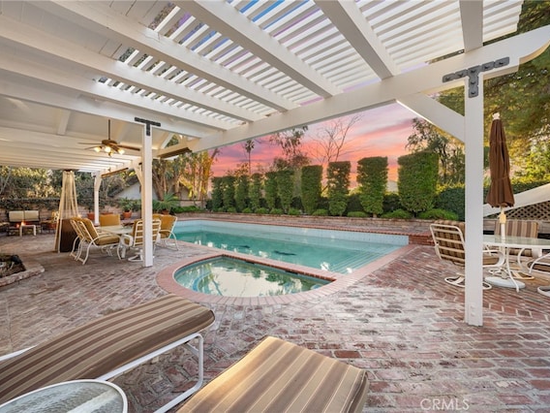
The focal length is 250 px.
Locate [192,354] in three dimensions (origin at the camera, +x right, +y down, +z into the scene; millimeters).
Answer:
(-803, 1415, 2374)

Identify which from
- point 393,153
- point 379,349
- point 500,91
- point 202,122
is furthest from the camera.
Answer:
point 393,153

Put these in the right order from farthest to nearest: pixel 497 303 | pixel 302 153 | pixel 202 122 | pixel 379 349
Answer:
pixel 302 153
pixel 202 122
pixel 497 303
pixel 379 349

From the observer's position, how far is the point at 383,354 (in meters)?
2.40

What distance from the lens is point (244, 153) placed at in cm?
2173

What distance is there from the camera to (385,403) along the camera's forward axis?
5.95 feet

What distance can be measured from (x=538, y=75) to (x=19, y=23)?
11.1m

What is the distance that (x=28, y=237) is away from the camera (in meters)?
9.66

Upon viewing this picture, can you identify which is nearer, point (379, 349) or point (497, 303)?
point (379, 349)

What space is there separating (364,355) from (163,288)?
3116 mm

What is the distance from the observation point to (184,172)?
22.2 metres

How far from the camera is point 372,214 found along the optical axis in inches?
499

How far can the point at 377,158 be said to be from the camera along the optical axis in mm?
12355

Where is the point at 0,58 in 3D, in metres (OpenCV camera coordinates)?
(-3.65, -1.96, 3.13)

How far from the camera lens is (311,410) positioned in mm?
1169

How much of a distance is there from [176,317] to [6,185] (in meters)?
20.2

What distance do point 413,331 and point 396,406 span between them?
1246mm

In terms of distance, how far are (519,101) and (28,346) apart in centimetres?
1143

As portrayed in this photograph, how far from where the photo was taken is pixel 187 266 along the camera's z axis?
18.3 feet

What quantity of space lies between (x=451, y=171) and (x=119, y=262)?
15968 millimetres

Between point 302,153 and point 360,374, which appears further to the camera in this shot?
point 302,153

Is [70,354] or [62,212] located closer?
[70,354]

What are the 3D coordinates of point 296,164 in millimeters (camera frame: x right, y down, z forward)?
(1604, -3284, 19703)
